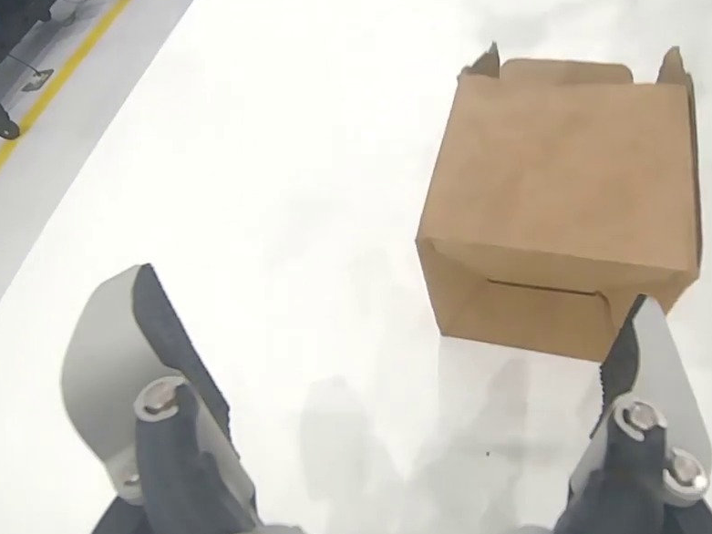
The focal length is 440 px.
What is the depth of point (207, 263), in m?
0.247
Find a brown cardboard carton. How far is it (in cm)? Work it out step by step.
Location: (562, 209)
Opposite edges: (425, 201), (699, 205)
Apparent size = √((699 − 425)² + (205 − 201)²) = 274 px
Actual size ≈ 8.0 cm
Distance = focal length × actual size ÷ apparent size = 440 × 8.0 ÷ 274 = 12.8 cm
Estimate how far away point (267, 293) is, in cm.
22.9
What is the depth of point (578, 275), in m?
0.130
